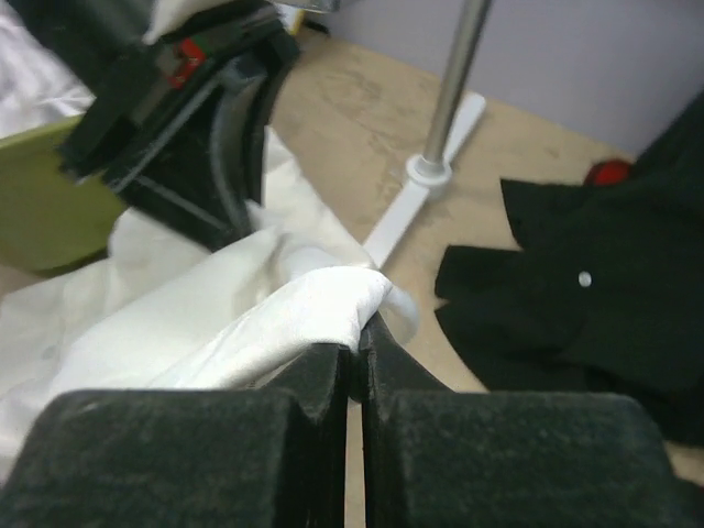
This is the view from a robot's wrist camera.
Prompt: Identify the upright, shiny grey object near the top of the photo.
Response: It is a metal pole standing on a white base.

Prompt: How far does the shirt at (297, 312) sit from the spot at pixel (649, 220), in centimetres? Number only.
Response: 43

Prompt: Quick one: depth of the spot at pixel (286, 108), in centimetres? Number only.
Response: 60

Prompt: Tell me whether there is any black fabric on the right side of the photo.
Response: Yes, there is black fabric on the right side.

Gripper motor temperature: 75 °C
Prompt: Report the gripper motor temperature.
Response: 75 °C

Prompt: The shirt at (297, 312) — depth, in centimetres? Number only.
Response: 13

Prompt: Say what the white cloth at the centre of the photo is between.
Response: The white cloth is between the dark jaws of the gripper at the bottom of the photo.

